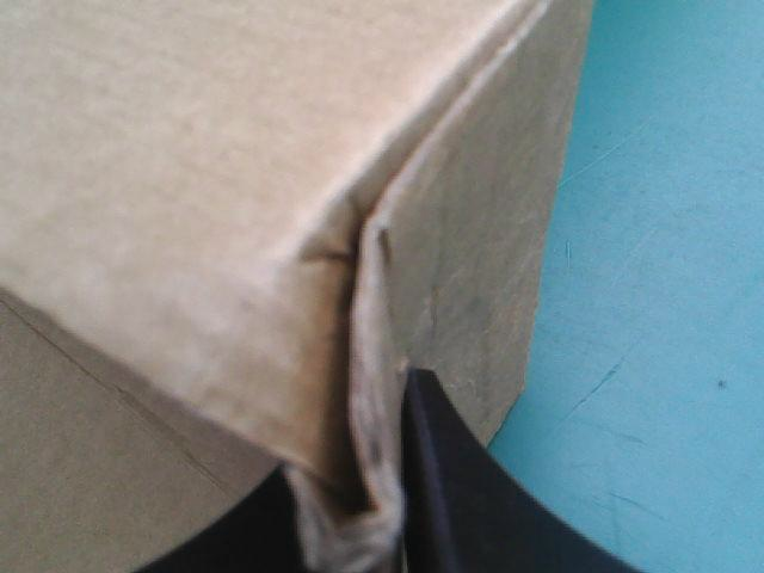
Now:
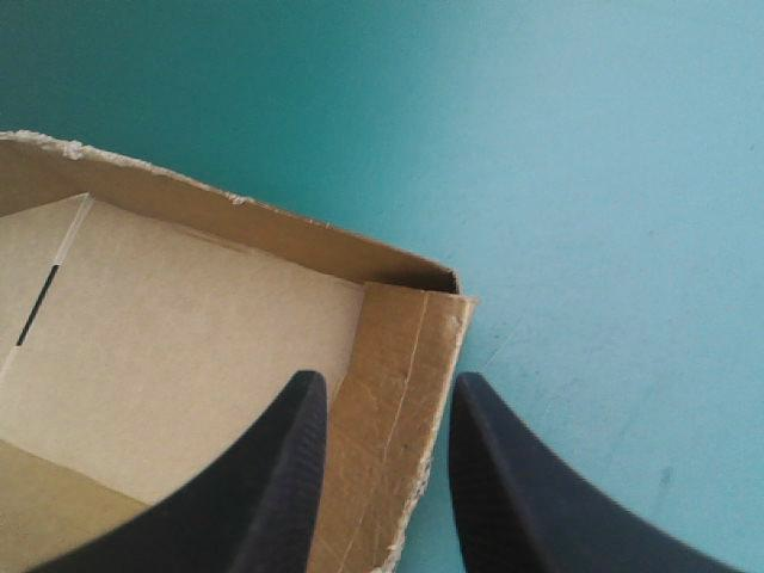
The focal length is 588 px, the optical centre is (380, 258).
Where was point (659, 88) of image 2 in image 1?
out of view
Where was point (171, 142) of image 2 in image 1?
out of view
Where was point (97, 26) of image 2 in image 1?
out of view
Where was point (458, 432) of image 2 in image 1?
on the gripper
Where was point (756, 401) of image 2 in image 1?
out of view
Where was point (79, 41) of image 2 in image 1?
out of view
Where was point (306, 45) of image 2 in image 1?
out of view
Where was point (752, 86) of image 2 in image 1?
out of view
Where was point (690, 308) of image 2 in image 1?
out of view
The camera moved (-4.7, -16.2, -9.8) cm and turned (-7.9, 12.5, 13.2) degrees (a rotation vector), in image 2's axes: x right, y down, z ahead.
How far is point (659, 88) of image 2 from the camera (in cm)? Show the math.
Match in image 1: out of view, so can't triangulate
Depth ≈ 38.5 cm
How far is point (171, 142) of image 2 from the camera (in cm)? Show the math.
Match in image 1: out of view, so can't triangulate
Depth ≈ 40.4 cm
